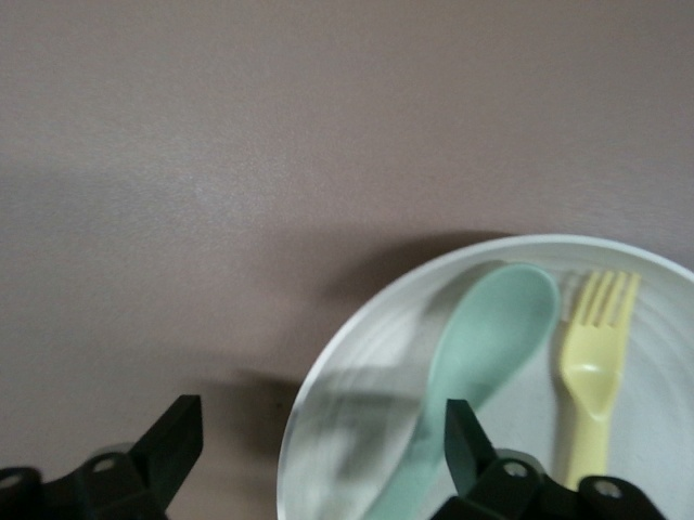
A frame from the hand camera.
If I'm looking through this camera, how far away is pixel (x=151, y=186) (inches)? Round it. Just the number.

7

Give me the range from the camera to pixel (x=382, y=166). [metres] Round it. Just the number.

0.17

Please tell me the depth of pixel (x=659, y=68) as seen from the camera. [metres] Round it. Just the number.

0.17

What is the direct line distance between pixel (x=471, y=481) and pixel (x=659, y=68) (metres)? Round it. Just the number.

0.17

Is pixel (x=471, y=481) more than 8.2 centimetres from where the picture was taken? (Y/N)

Y.

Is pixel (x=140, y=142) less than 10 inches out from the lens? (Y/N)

Y.

